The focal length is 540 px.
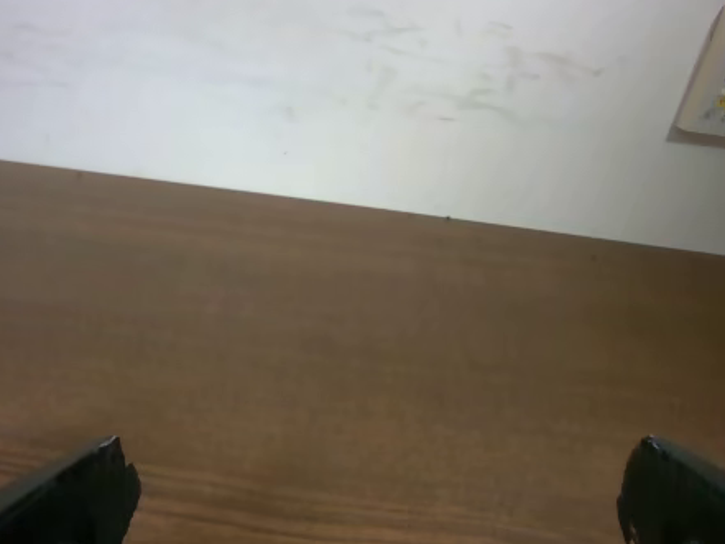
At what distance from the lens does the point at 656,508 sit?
0.277 feet

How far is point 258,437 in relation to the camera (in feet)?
1.017

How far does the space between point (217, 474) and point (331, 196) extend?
1.284 feet

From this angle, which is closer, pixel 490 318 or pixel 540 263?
pixel 490 318

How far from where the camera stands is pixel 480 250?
561mm

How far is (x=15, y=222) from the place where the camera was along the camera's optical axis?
1.606 feet

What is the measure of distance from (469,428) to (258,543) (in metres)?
0.146

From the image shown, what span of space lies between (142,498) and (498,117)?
48.7cm

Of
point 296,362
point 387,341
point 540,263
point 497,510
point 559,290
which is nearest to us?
point 497,510

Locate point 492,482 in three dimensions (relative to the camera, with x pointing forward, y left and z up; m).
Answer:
(0.303, -0.075, -0.120)

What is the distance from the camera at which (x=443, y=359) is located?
396 millimetres

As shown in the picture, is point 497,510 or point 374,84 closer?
point 497,510

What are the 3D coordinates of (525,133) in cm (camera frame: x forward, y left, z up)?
(57.9, -17.9, 15.1)

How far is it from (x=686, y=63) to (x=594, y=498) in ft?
1.521

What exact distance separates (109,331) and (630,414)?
0.369 meters

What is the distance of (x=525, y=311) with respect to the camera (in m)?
0.469

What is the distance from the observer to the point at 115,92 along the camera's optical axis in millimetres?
571

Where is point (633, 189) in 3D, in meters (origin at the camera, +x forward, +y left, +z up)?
(0.605, -0.314, 0.095)

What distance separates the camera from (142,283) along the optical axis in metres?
0.431

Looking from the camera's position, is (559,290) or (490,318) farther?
(559,290)

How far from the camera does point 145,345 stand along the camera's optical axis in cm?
36.7

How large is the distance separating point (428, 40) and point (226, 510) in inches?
18.28

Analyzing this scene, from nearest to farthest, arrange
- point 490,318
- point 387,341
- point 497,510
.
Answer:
point 497,510, point 387,341, point 490,318
